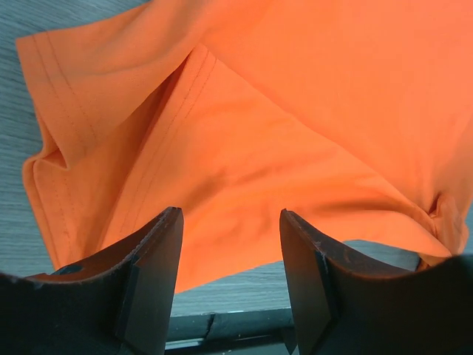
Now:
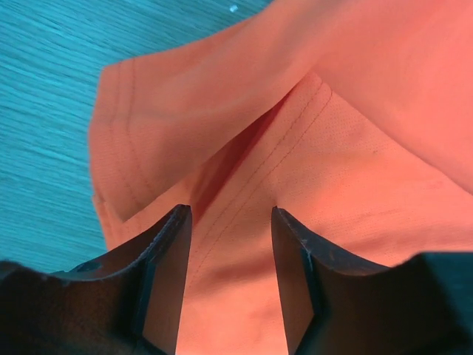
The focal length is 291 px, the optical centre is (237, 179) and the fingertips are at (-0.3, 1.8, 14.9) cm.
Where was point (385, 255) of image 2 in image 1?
[269, 179]
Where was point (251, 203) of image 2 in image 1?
[170, 149]
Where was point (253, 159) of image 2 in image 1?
[169, 111]
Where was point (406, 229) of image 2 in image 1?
[278, 161]
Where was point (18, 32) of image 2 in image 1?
out of view
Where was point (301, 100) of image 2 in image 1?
[196, 63]
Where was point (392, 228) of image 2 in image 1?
[270, 161]
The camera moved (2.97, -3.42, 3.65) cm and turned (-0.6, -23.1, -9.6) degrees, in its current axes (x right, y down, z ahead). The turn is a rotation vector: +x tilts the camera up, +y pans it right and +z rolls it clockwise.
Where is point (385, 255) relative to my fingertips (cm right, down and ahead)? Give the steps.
Match in image 1: (269, 179)
Lens distortion: small
With the camera's turn undone = (269, 179) rotated by (0.6, 23.1, 9.6) degrees = (400, 193)
Shift in y = 193 - 255 = -62 px
Pixels from centre = 193 - 179 = 14 px
Depth = (focal length · move down - pixels from centre · move ahead) / shift = (291 · (-3.42) - 14 · 3.65) / (-62) = (-995.22 - 51.1) / (-62) = -1046.32 / (-62) = 16.9 cm
Right of the camera = (x - centre x) · depth / focal length = (385 - 237) · 16.9 / 291 = 8.6 cm
Down from the camera = (y - centre y) · depth / focal length = (255 - 179) · 16.9 / 291 = 4.4 cm
Offset = (right, down, depth) - fingertips = (8.6, 4.4, 16.9) - (-0.3, 1.8, 14.9) = (8.9, 2.6, 2.0) cm
Is that point where the fingertips would close? no
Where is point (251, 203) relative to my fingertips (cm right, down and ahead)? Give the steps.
Match in image 1: (170, 149)
Lens distortion: small
With the camera's turn undone = (170, 149) rotated by (0.6, 23.1, 9.6) degrees = (295, 145)
Shift in y = 145 - 203 = -58 px
Pixels from centre = 145 - 179 = -34 px
Depth = (focal length · move down - pixels from centre · move ahead) / shift = (291 · (-3.42) - (-34) · 3.65) / (-58) = (-995.22 - (-124.1)) / (-58) = -871.12 / (-58) = 15.0 cm
Right of the camera = (x - centre x) · depth / focal length = (251 - 237) · 15.0 / 291 = 0.7 cm
Down from the camera = (y - centre y) · depth / focal length = (203 - 179) · 15.0 / 291 = 1.2 cm
Offset = (right, down, depth) - fingertips = (0.7, 1.2, 15.0) - (-0.3, 1.8, 14.9) = (1.0, -0.6, 0.1) cm
Is that point where the fingertips would close? yes
